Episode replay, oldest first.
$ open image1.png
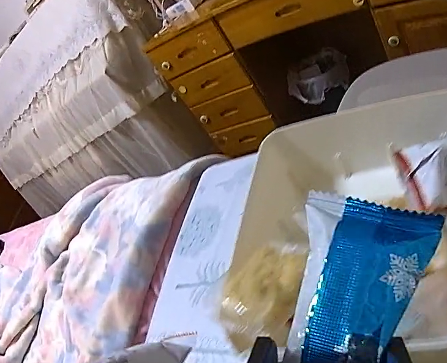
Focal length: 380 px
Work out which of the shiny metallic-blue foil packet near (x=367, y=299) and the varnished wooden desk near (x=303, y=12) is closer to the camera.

the shiny metallic-blue foil packet

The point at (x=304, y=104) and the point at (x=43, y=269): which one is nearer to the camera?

the point at (x=43, y=269)

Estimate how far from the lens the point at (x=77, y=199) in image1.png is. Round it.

1.14 m

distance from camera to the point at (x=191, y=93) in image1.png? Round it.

1.50 m

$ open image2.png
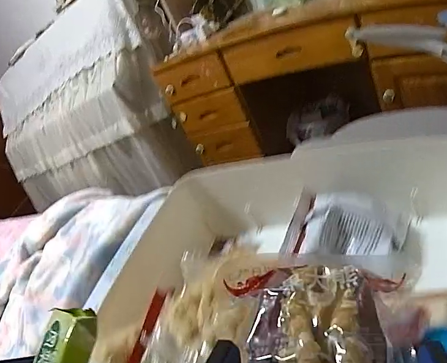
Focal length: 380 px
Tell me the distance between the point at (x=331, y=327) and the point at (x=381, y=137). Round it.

0.79 m

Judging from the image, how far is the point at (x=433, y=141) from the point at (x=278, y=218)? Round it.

0.18 m

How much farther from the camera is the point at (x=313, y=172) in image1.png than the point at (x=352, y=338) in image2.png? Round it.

0.33 m

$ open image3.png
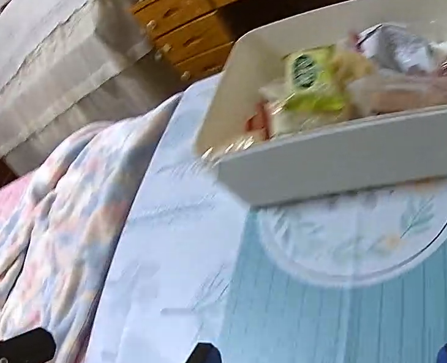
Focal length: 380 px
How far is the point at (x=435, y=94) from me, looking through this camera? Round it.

0.23 m

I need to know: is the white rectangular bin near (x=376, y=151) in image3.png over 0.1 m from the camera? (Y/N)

Y

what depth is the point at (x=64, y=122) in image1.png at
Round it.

1.70 m

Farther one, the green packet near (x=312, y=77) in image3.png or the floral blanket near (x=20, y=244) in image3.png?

the floral blanket

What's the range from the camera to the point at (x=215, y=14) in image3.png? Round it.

1.36 m

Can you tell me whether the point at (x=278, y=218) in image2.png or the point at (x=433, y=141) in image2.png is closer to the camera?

the point at (x=433, y=141) in image2.png

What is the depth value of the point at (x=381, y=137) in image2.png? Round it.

0.81 m

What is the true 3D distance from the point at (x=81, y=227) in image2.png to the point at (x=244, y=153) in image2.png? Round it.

0.74 m

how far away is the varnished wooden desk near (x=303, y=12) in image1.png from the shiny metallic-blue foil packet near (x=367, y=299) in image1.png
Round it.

1.16 m

